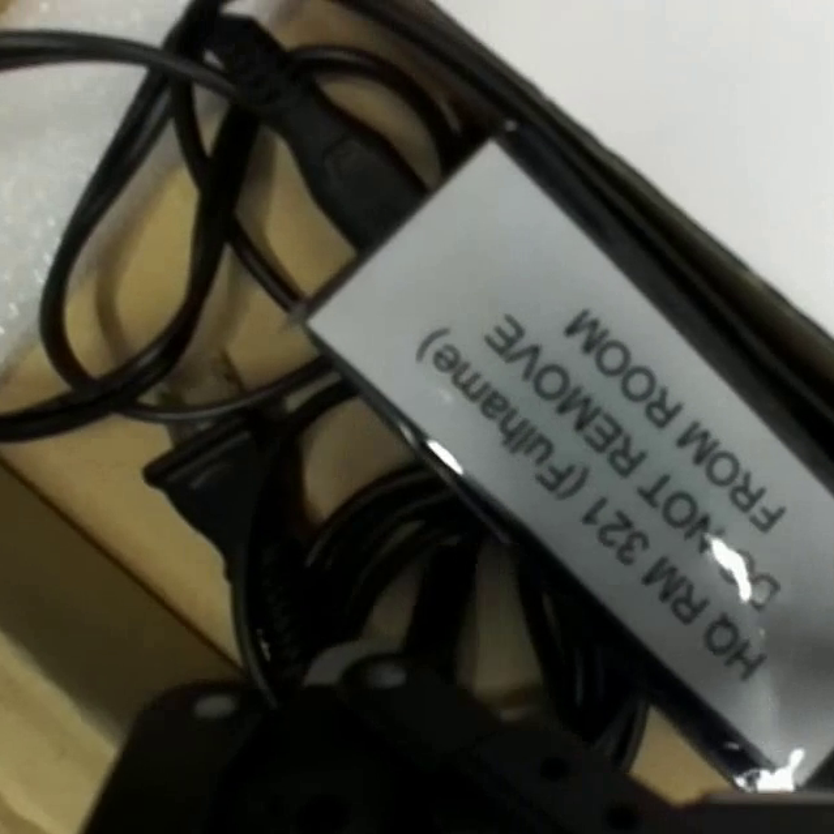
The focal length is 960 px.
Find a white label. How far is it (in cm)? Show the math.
Location: (567, 402)
Edge pixels: (552, 551), (726, 384)
Span in pixels = √((726 − 552)² + (551 − 384)²) = 241 px
Actual span ≈ 3.7 cm
Depth = focal length × actual span / span in pixels = 960 × 3.7 / 241 = 14.7 cm
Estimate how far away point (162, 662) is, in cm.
17.2
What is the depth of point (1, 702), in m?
0.142
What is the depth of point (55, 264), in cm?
18.5
